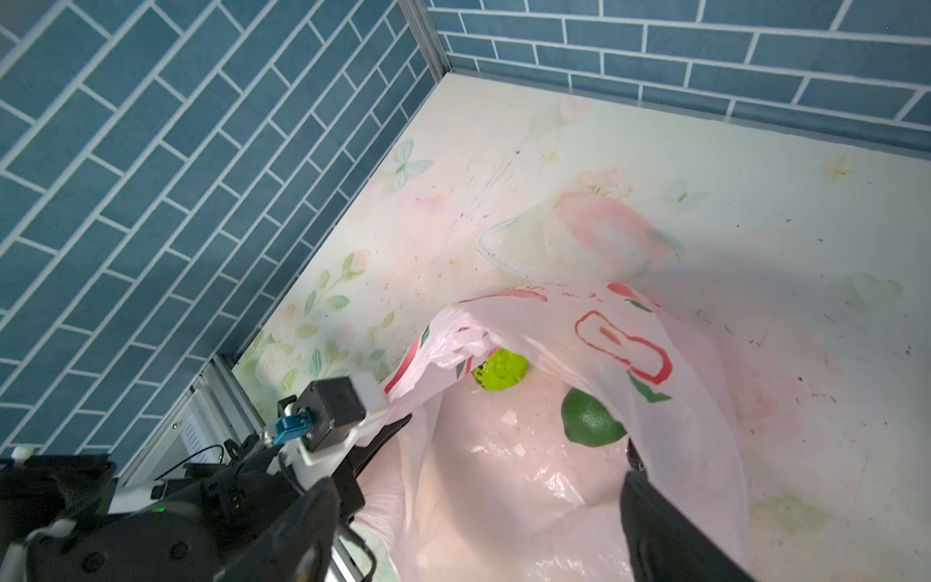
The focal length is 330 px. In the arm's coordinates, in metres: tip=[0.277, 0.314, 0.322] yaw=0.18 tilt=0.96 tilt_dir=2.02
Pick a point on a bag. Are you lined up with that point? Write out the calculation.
Bag: at (492, 500)
Going straight down, the gripper lands at: (573, 474)
Offset right in the picture ≈ -0.093 m
Offset up in the picture ≈ -0.025 m
Picture right, in the arm's axes = (cos(yaw), sin(yaw)) = (cos(0.18), sin(0.18)) = (0.984, 0.179)
Picture up, in the arm's axes = (-sin(yaw), cos(yaw)) = (-0.179, 0.984)
Move = offset right · picture right + offset up · picture up = -0.093 · (0.984, 0.179) + (-0.025) · (-0.179, 0.984) = (-0.087, -0.041) m
Target = tip + move = (0.277, 0.314) + (-0.087, -0.041) = (0.190, 0.273) m
Distance to move = √((-0.087)² + (-0.041)²) = 0.096 m
Lined up (within 0.02 m)? 0.096 ≥ 0.02, so no
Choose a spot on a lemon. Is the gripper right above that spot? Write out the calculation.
Lemon: at (589, 425)
Going straight down, the gripper lands at: (573, 474)
Offset right in the picture ≈ 0.026 m
Offset up in the picture ≈ 0.041 m
Picture right, in the arm's axes = (cos(yaw), sin(yaw)) = (cos(0.18), sin(0.18)) = (0.984, 0.179)
Picture up, in the arm's axes = (-sin(yaw), cos(yaw)) = (-0.179, 0.984)
Move = offset right · picture right + offset up · picture up = 0.026 · (0.984, 0.179) + 0.041 · (-0.179, 0.984) = (0.018, 0.045) m
Target = tip + move = (0.277, 0.314) + (0.018, 0.045) = (0.295, 0.359) m
Distance to move = √(0.018² + 0.045²) = 0.048 m
Lined up (within 0.02 m)? 0.048 ≥ 0.02, so no
